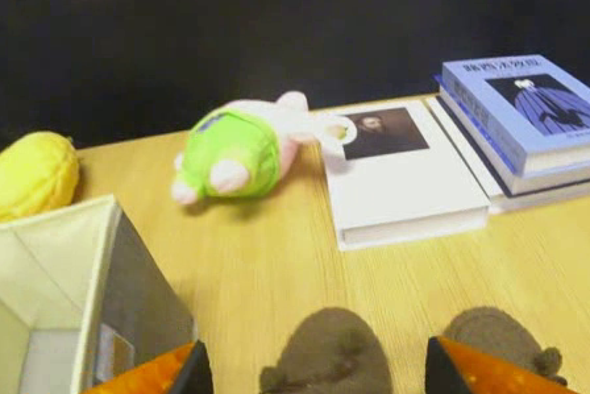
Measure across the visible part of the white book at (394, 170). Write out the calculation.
Real size ~ 16.2 cm
Edges: (327, 182), (461, 160)
Size in pixels = sqrt((461 - 327)**2 + (182 - 160)**2) = 136 px
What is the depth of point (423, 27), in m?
0.734
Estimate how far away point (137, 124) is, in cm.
78.5
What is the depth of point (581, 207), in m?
0.444
